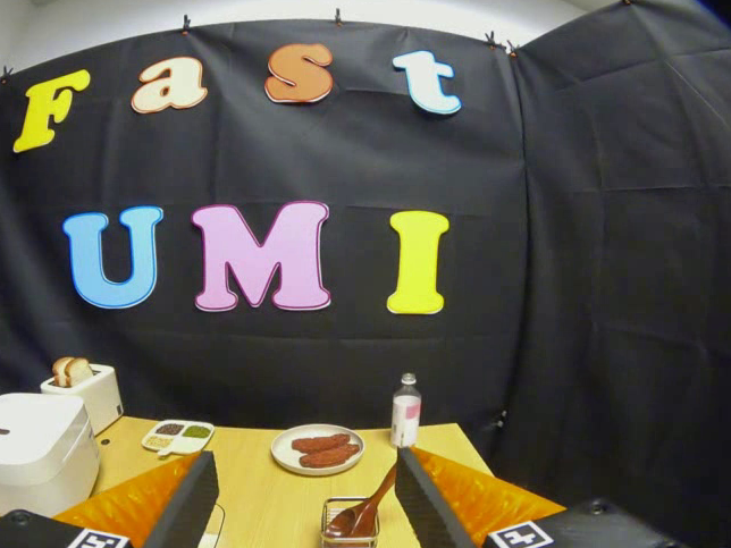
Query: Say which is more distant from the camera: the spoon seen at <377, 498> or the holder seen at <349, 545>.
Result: the spoon
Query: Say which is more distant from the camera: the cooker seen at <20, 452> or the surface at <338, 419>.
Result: the surface at <338, 419>
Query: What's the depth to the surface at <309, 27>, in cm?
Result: roughly 93.3 cm
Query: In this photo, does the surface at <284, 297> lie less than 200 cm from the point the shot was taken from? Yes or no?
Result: yes
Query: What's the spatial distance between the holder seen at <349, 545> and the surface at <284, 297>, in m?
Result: roughly 0.698 m
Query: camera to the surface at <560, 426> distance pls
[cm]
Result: roughly 86.5 cm
